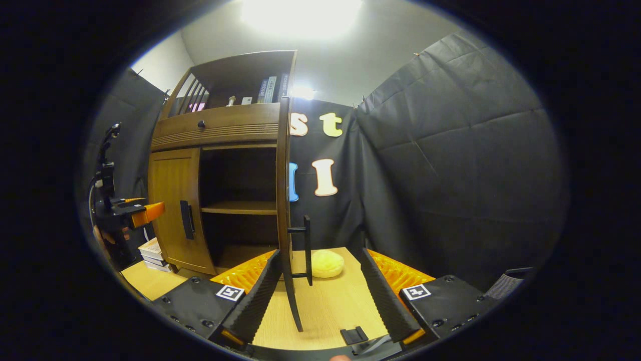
Prompt: What depth does the camera see pixel (296, 236) at?
Response: About 116 cm from the camera.

Prompt: Pixel (318, 233) or pixel (198, 223): which one is farther away from the camera?
Response: That's pixel (318, 233).

Prompt: Need depth of pixel (231, 153) from the camera.
Response: It's roughly 52 cm from the lens.

Prompt: Judge whether pixel (345, 272) lies more than 90 cm away from the camera. (yes/no)
Response: No

Prompt: Of the two, pixel (194, 194) and pixel (369, 160), which one is farther back?
Response: Pixel (369, 160) is more distant.

Prompt: How far off is pixel (231, 153) from pixel (369, 160)?
Response: My estimate is 89 cm.

